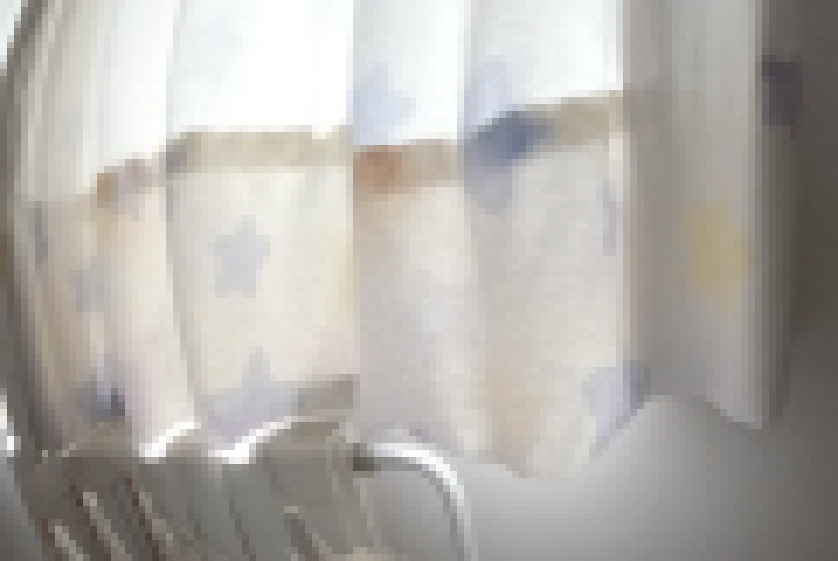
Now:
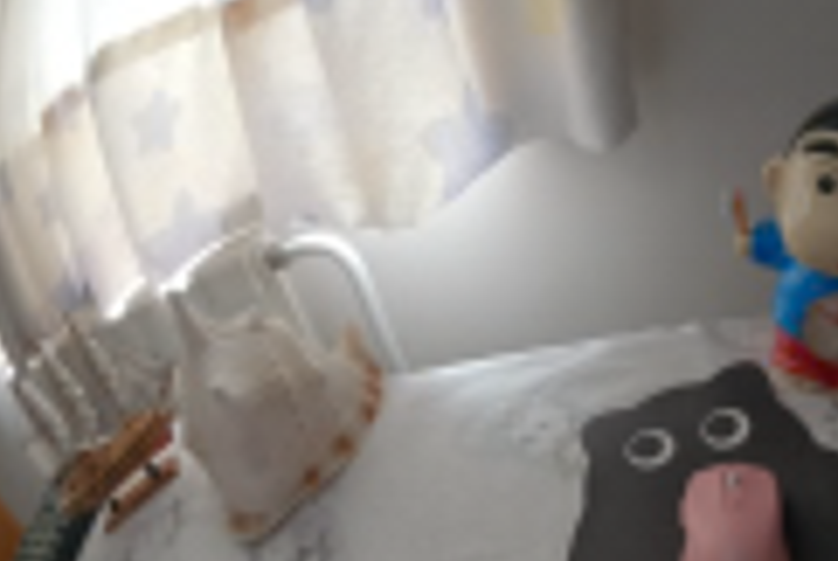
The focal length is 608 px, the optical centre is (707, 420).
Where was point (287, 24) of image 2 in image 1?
[435, 204]
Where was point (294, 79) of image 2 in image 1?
[432, 274]
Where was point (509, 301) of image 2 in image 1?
[608, 551]
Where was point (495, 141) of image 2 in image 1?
[633, 394]
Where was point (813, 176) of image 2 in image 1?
out of view
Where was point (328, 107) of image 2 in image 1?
[472, 321]
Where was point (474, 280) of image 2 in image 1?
[576, 526]
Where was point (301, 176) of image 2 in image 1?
[419, 387]
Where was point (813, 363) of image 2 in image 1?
out of view
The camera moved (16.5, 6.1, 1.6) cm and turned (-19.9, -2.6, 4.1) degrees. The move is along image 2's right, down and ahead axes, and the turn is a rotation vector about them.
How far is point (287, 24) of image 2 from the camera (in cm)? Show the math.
In image 1: (435, 204)
Lens distortion: too large to triangulate
Depth by eye ≈ 36.4 cm
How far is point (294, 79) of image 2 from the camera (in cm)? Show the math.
In image 1: (432, 274)
Lens distortion: too large to triangulate
Depth by eye ≈ 40.7 cm
